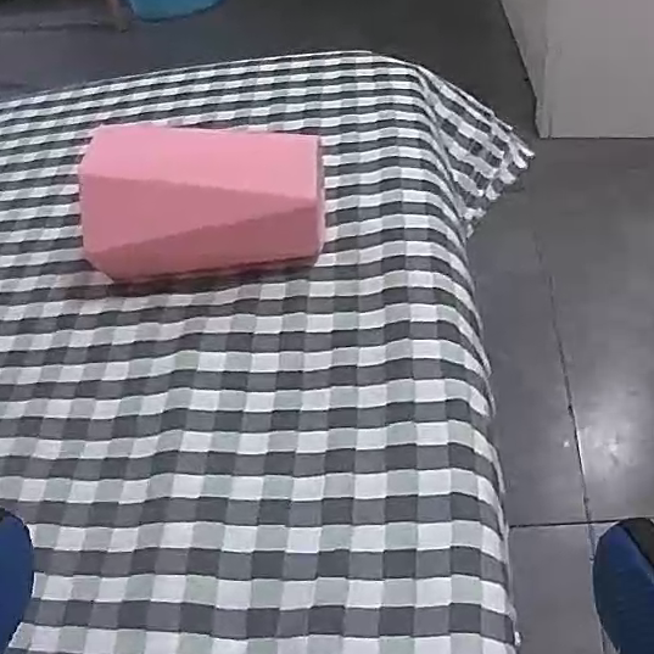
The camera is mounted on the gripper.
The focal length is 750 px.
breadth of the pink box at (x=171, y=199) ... 0.059 m
